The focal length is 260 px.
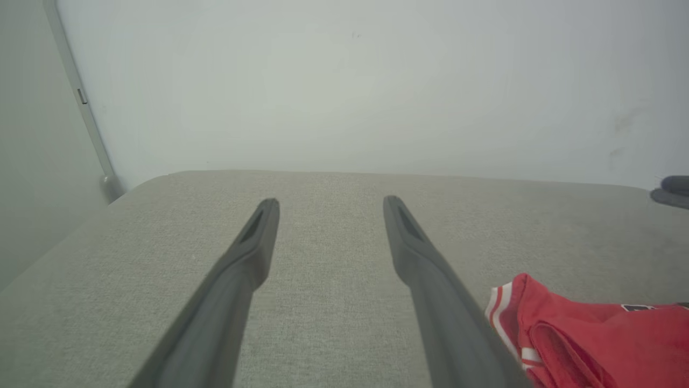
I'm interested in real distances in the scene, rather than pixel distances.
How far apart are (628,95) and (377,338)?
898 mm

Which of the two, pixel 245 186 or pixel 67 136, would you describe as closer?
pixel 245 186

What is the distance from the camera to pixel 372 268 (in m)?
0.287

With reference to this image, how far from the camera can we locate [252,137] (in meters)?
0.679

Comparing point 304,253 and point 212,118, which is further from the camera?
point 212,118

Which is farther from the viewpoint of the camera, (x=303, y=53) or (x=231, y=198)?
(x=303, y=53)

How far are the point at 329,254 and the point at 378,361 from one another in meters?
0.121

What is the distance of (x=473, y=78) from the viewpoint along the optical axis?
616mm

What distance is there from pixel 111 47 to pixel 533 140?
1061 millimetres

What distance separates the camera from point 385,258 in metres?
0.299

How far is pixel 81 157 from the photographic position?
2.052 feet

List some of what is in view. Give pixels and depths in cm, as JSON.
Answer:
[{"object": "garment", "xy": [591, 333], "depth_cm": 19.0}]

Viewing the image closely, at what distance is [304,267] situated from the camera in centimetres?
28.4

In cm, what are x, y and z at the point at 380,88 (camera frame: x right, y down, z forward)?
(8.9, -23.1, 62.2)

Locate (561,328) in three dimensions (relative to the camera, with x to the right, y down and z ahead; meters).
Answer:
(0.166, 0.109, 0.192)

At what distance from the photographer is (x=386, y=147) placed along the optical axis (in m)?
0.689

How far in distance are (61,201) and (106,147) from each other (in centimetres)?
17.9

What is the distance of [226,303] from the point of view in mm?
69
